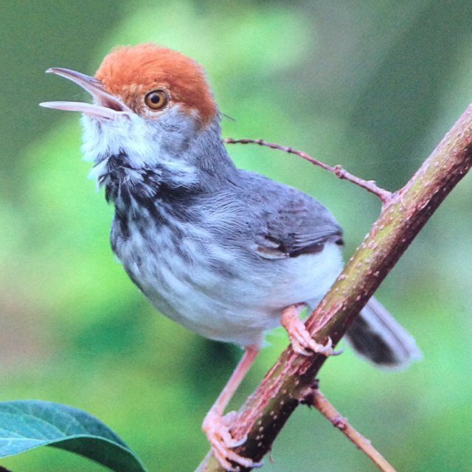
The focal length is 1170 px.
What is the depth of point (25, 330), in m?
0.262
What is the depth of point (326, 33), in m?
0.285
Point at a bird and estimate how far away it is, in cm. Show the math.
Position in the image: (211, 223)
Opposite edges: (99, 69), (388, 367)
Size in pixels = √((388 − 99)² + (367 − 69)²) = 415 px
True size ≈ 7.3 cm
Depth = focal length × true size / size in pixels = 1170 × 7.3 / 415 = 20.6 cm
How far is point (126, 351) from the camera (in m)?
0.243
